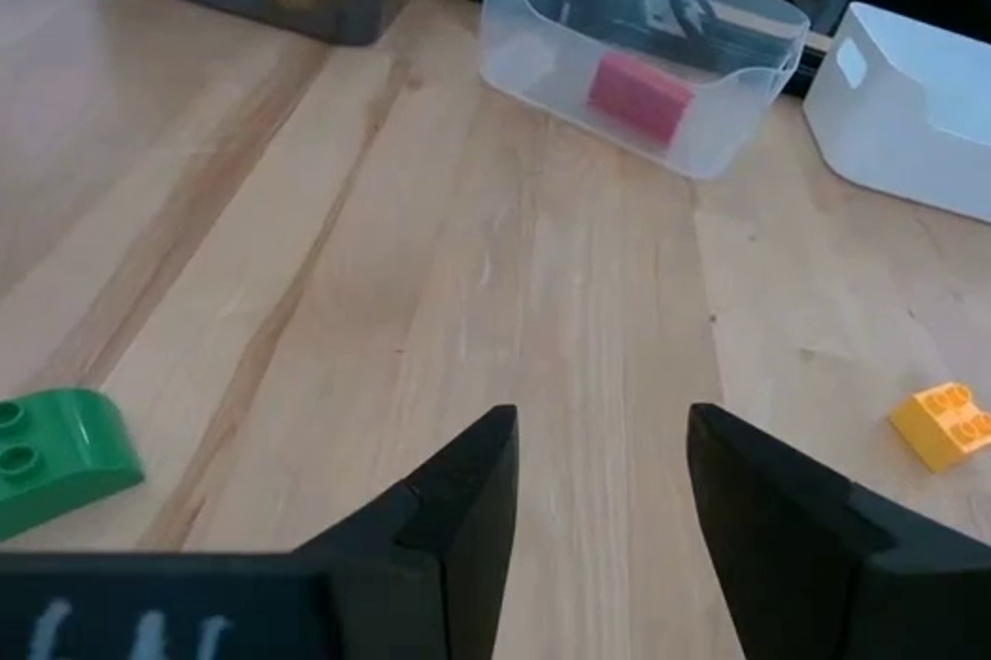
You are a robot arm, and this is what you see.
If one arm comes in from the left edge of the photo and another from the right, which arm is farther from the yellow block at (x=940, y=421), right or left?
left

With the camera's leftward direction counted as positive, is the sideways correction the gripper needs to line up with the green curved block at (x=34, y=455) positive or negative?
positive

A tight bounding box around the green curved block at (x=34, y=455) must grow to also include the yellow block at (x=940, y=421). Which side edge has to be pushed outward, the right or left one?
right

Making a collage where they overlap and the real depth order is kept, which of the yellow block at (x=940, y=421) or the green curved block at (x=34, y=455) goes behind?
the yellow block

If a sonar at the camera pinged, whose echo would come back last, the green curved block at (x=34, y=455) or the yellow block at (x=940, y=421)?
the yellow block

